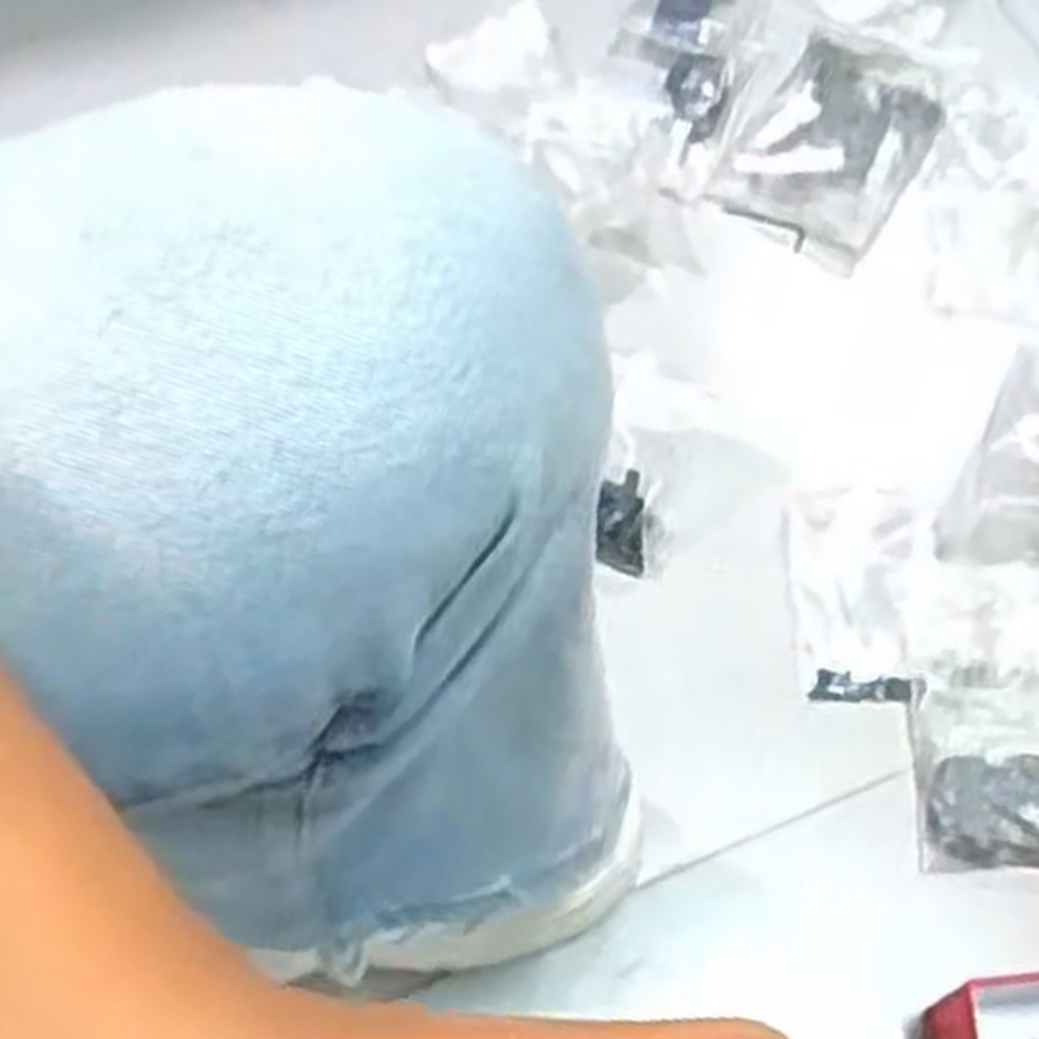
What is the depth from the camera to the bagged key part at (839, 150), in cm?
81.2
